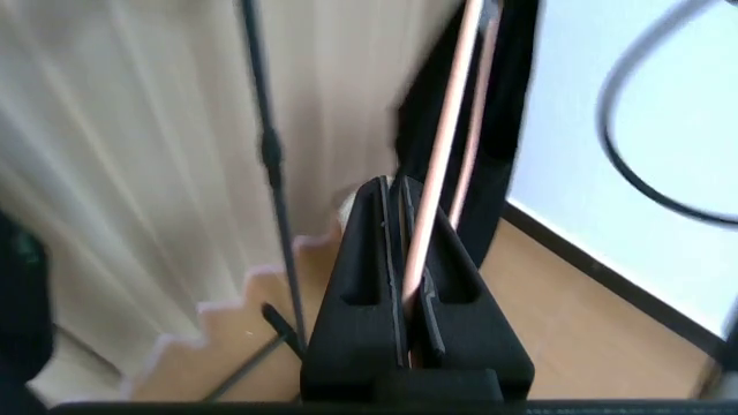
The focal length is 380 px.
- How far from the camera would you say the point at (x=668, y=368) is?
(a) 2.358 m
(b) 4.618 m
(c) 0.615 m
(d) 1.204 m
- d
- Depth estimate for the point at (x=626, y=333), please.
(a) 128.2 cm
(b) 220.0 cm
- a
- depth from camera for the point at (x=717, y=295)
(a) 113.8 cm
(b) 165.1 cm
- a
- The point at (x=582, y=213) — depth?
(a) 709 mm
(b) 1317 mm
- b
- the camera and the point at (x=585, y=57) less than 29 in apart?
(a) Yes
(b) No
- b
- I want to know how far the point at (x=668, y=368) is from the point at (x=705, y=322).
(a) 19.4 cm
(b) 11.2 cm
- a
